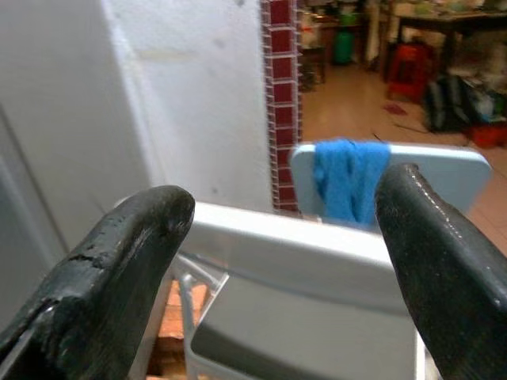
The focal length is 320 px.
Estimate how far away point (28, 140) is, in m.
0.412
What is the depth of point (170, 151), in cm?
80.4
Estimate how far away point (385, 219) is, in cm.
9.3
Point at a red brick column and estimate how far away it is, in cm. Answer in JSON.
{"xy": [280, 17], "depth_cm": 60.0}
